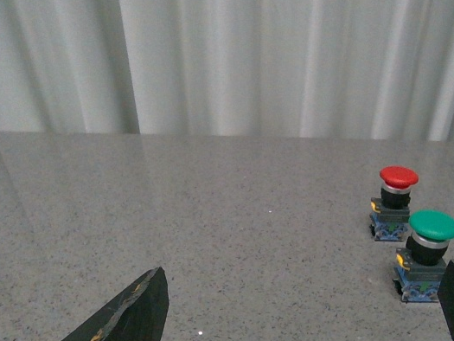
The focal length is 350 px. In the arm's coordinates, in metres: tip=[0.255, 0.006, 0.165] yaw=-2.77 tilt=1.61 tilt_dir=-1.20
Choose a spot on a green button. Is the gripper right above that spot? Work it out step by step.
Green button: pixel (427, 254)
Where the gripper would land: below the picture
Offset right in the picture ≈ 0.119 m
Offset up in the picture ≈ 0.139 m
Picture right, in the arm's axes = (cos(yaw), sin(yaw)) = (cos(-2.77), sin(-2.77)) = (-0.932, -0.363)
Picture up, in the arm's axes = (-sin(yaw), cos(yaw)) = (0.363, -0.932)
Move = offset right · picture right + offset up · picture up = 0.119 · (-0.932, -0.363) + 0.139 · (0.363, -0.932) = (-0.060, -0.173) m
Goal = tip + move = (0.255, 0.006) + (-0.060, -0.173) = (0.195, -0.167) m
Distance to move = √((-0.060)² + (-0.173)²) = 0.183 m
Lined up (within 0.02 m)? 0.183 ≥ 0.02, so no
